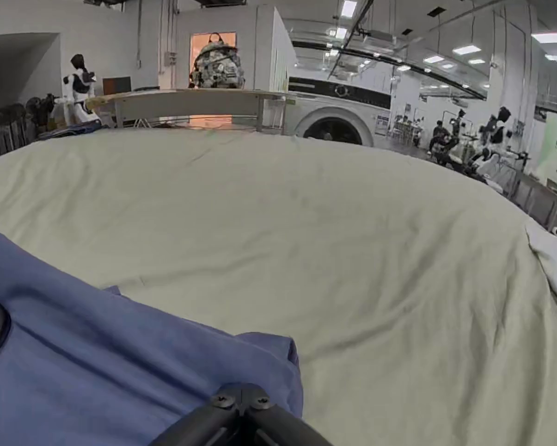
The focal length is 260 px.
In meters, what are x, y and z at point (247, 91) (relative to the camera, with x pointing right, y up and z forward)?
(-0.121, 0.601, 1.108)

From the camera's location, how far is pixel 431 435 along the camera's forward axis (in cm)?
9.9

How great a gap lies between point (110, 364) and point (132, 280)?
0.069 meters

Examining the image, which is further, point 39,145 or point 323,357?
point 39,145

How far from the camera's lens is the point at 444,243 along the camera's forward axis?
0.303 metres

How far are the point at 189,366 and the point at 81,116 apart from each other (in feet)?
13.826

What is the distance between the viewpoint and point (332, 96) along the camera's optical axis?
4.421ft

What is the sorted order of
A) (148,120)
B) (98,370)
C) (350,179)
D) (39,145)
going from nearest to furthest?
(98,370)
(350,179)
(39,145)
(148,120)

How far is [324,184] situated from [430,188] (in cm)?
28.5

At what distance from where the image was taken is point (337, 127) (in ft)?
4.767

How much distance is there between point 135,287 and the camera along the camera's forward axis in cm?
17.5

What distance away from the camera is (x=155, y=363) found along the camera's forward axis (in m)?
0.145

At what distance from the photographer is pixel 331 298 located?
0.194m

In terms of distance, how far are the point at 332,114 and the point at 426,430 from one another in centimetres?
149.8

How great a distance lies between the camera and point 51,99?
9.440 feet

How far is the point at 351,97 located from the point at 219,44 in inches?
29.28

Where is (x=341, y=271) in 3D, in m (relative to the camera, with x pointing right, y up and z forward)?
(0.055, -0.041, 0.224)

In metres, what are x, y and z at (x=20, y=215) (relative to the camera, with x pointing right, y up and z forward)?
(-0.356, 0.031, 0.248)

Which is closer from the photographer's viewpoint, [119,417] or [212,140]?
[119,417]

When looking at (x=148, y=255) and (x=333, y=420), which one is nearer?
(x=333, y=420)

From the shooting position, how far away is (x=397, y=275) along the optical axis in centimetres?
22.8

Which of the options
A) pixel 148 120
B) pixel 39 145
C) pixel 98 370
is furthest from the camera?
pixel 148 120

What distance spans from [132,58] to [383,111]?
610.6 centimetres
